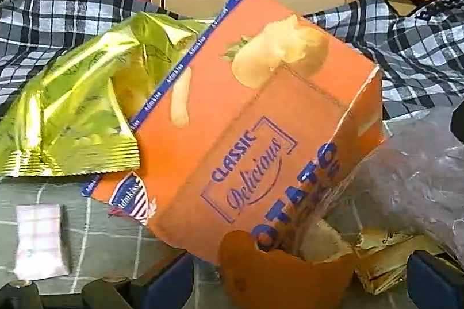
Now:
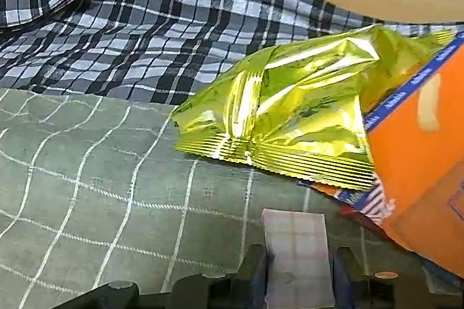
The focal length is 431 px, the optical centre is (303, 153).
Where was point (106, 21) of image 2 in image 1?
out of view
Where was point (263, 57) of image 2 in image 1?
[45, 71]
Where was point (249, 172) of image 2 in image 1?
[43, 183]
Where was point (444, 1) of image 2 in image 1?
out of view
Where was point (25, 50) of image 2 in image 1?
out of view
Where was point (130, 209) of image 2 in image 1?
out of view
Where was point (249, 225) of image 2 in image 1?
hidden
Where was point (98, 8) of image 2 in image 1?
out of view
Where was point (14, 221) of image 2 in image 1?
out of view
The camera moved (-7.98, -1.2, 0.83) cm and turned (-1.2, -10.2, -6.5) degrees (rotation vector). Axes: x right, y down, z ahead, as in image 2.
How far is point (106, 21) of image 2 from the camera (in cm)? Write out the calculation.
Match in image 1: out of view, so can't triangulate
Depth ≈ 46.2 cm
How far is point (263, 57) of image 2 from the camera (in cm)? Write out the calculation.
Match in image 1: (45, 71)
Lens distortion: too large to triangulate
Depth ≈ 21.5 cm
